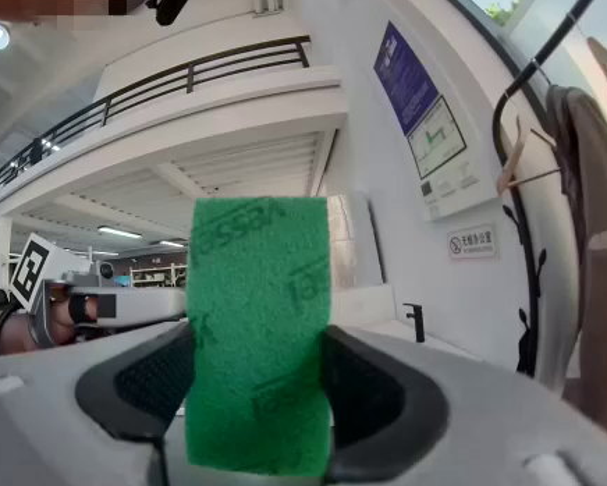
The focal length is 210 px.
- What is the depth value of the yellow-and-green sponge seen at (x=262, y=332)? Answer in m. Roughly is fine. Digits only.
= 0.1
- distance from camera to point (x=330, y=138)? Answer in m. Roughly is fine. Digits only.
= 2.2
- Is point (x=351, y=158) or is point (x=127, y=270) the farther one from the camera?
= point (x=127, y=270)
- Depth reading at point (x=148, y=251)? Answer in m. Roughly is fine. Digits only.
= 5.6
